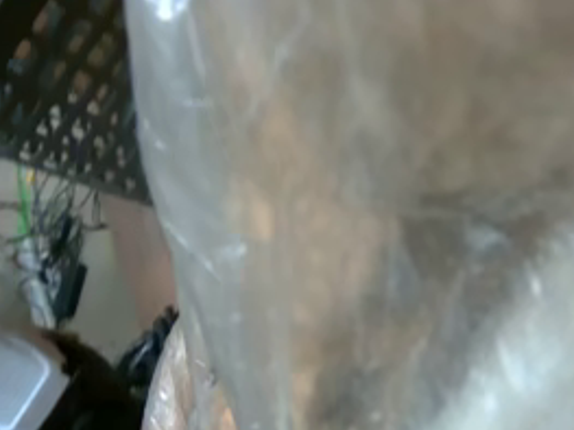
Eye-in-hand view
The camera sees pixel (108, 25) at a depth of fifty-seven centimetres.
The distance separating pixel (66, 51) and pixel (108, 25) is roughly four centimetres.
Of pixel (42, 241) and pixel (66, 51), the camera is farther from pixel (42, 241).
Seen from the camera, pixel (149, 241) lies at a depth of seventy-nine centimetres.
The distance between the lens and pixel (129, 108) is sixty-two centimetres.
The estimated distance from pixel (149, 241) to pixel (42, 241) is two hundred thirty-five centimetres.
